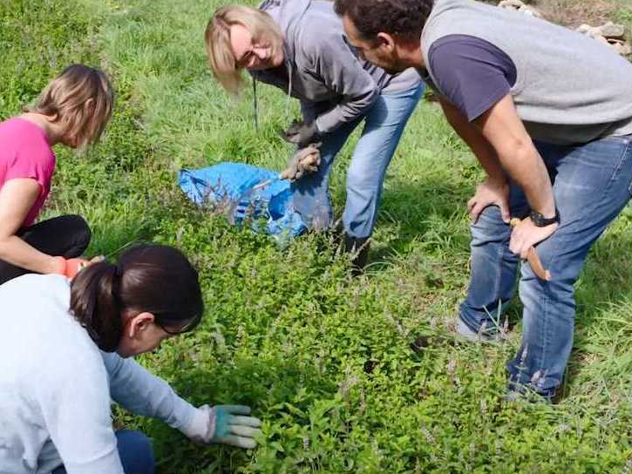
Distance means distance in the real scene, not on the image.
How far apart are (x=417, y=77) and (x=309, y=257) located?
102 centimetres

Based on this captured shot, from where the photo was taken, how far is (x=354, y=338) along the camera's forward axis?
9.60 feet

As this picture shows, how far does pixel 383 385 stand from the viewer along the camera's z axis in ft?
9.05

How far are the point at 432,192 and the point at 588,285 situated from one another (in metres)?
1.23

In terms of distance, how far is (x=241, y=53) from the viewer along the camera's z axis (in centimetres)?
324

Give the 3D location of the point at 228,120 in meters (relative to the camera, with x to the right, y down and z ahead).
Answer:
(-0.63, -0.84, 5.51)

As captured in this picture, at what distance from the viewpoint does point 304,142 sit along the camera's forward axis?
3778 millimetres

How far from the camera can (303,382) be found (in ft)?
8.80

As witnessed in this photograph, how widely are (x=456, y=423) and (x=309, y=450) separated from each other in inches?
23.7

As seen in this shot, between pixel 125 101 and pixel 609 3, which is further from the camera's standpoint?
pixel 609 3

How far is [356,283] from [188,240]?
0.84 meters

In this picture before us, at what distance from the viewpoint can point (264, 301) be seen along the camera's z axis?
3.12m

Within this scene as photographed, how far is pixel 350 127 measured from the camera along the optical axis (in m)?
3.70

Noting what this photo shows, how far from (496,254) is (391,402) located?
86 cm

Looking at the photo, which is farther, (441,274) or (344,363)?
(441,274)

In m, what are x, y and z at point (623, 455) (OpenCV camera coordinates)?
(0.95, 0.68, 2.45)

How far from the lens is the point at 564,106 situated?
8.26ft

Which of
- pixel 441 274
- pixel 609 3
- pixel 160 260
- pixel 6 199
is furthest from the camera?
pixel 609 3

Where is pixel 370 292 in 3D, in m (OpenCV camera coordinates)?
(0.22, 0.23, 3.17)

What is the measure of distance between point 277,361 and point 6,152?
4.21ft

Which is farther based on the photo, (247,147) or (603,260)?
(247,147)

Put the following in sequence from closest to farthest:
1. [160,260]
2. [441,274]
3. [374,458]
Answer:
[160,260] < [374,458] < [441,274]

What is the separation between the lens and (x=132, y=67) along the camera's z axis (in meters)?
6.36
